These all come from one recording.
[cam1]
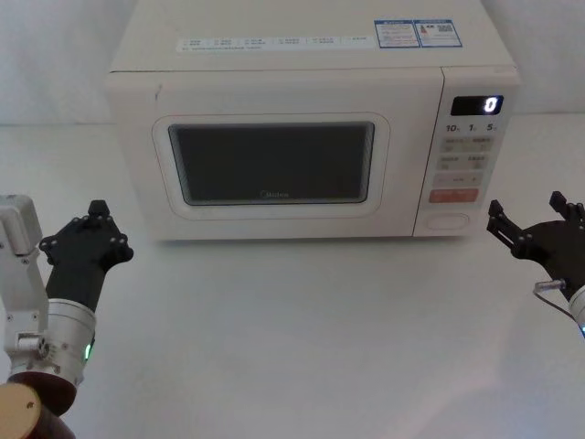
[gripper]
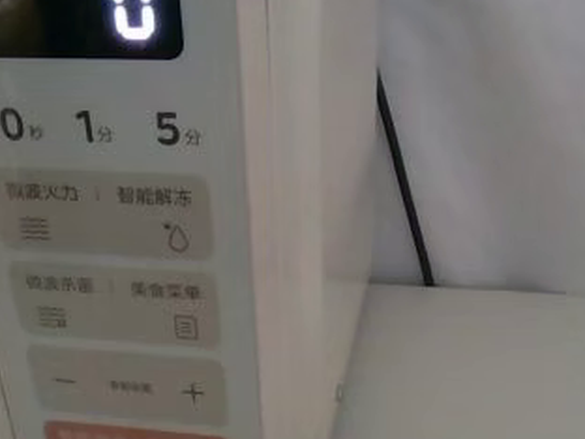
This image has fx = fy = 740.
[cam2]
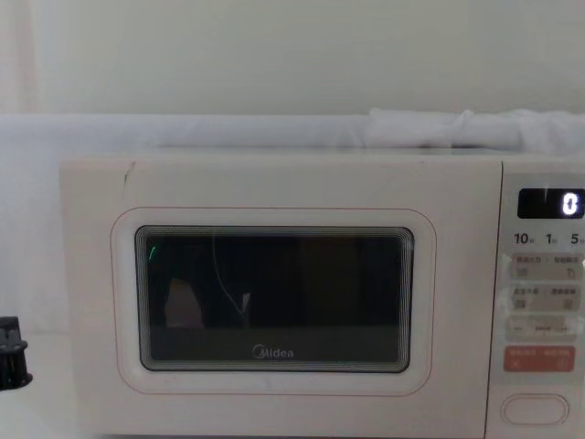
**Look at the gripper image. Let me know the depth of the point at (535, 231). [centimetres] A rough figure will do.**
46

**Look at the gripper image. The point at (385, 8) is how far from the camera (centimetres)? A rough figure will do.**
43

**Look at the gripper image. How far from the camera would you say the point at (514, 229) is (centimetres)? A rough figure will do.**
47

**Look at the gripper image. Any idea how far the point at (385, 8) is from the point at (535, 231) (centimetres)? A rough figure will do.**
17

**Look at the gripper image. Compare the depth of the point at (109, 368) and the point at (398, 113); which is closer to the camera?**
point at (109, 368)

